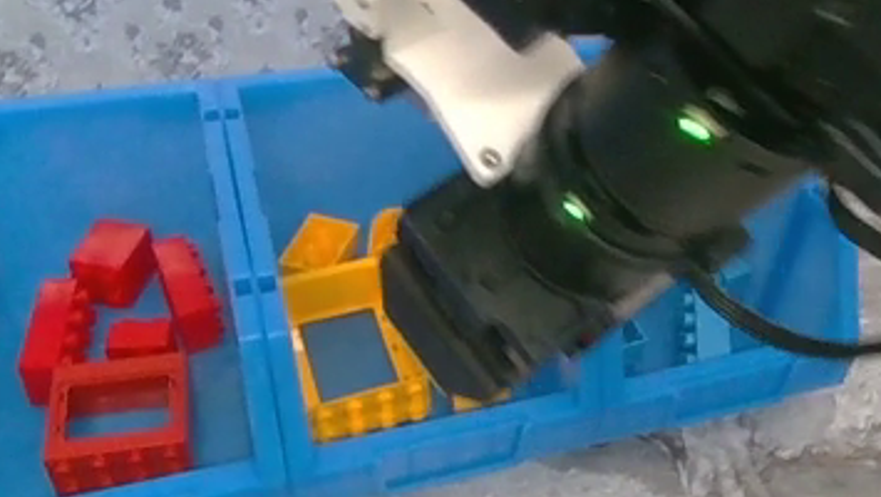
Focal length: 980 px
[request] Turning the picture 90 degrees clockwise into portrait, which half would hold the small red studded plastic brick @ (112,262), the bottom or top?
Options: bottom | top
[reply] top
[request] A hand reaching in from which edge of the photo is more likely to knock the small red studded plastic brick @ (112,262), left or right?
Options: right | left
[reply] left
